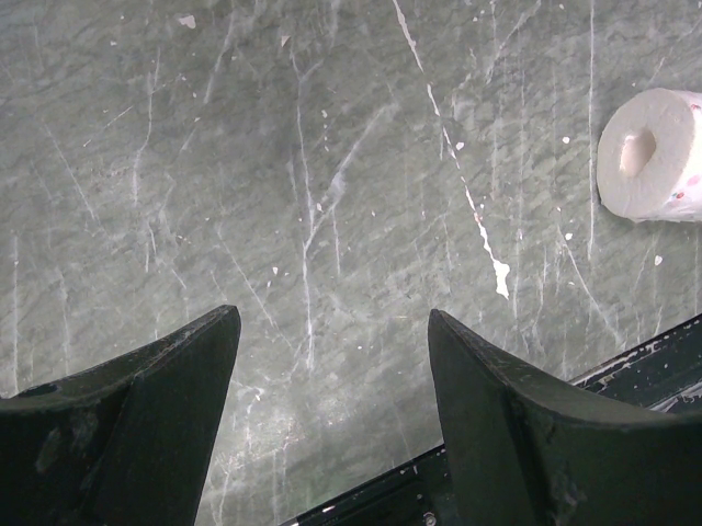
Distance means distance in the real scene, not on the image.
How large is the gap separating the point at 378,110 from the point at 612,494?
1.251ft

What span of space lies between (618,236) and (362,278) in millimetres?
267

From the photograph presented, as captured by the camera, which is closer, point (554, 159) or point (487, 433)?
point (487, 433)

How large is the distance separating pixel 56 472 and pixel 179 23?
0.390 m

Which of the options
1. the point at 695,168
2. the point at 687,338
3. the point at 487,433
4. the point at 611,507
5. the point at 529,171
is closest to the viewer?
the point at 611,507

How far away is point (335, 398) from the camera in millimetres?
385

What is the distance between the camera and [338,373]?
1.262 feet

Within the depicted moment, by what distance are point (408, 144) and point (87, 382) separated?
0.354 metres

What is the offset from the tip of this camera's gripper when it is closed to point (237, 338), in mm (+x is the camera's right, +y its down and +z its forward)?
(-42, 7, 6)

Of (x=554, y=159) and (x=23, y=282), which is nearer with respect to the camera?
(x=23, y=282)

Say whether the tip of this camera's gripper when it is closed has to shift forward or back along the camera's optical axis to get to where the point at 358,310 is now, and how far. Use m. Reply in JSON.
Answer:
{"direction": "forward", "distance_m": 0.238}

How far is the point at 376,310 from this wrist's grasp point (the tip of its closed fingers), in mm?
243

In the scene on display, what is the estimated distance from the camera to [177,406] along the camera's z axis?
0.329ft

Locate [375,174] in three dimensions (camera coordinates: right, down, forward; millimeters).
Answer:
(23, -82, 388)

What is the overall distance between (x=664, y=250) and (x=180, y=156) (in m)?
0.482

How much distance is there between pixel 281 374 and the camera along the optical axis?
37.6cm

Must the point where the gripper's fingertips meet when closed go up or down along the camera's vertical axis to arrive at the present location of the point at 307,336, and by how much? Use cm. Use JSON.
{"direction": "down", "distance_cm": 4.4}

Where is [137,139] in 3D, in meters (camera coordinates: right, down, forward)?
(-0.176, -0.105, 0.353)

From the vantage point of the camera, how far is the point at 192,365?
0.109 metres

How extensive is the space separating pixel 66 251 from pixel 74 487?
33.9 cm

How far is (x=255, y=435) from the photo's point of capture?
0.373m

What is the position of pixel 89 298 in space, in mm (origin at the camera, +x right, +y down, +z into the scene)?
(-213, 27, 348)

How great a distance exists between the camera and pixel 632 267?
1.426ft

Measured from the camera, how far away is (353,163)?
1.261ft

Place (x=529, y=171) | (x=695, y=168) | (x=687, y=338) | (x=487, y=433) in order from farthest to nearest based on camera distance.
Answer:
1. (x=687, y=338)
2. (x=529, y=171)
3. (x=695, y=168)
4. (x=487, y=433)

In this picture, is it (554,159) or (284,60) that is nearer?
(284,60)

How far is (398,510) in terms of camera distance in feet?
1.272
